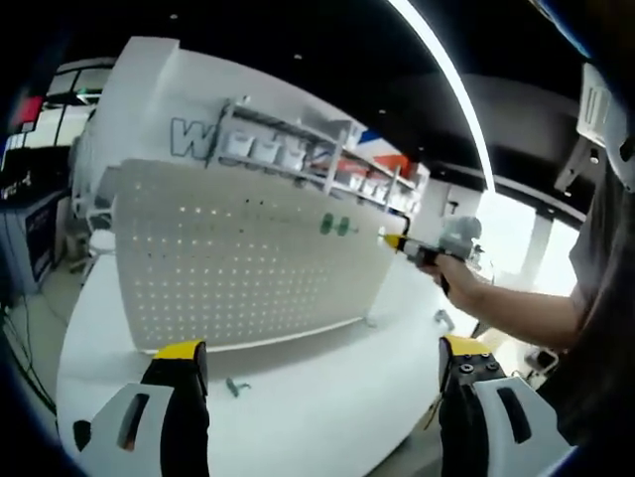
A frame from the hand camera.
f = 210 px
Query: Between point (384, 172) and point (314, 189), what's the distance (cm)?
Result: roughly 132.9cm
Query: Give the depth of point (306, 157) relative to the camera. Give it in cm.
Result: Looks like 279.2cm.
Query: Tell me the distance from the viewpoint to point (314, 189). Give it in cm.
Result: About 325.8cm.
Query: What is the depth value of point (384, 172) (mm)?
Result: 3493mm, roughly.
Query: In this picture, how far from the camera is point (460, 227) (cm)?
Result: Roughly 29.2cm from the viewpoint.
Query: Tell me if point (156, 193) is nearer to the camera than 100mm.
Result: No
